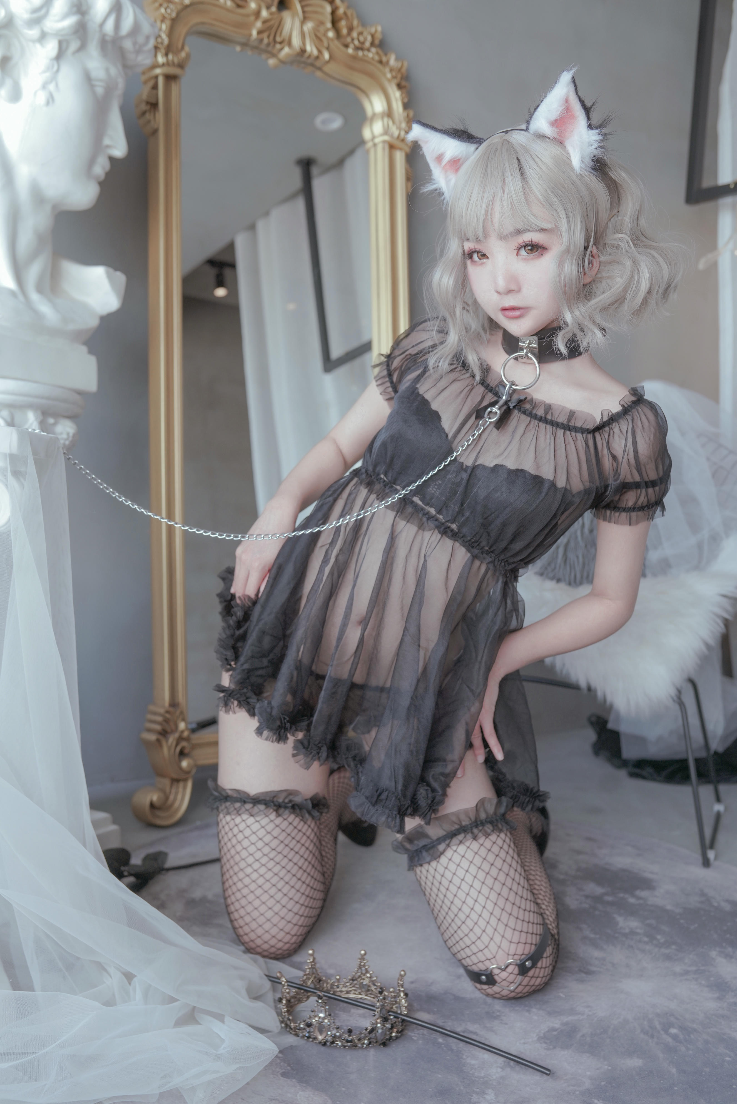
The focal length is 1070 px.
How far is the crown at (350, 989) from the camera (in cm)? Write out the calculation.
Endpoints: (278, 1001), (407, 1001)
True size ≈ 15.6 cm
Size in the image = 407 - 278 = 129 px
Distance = focal length · true size / size in the image = 1070 · 15.6 / 129 = 129.4 cm
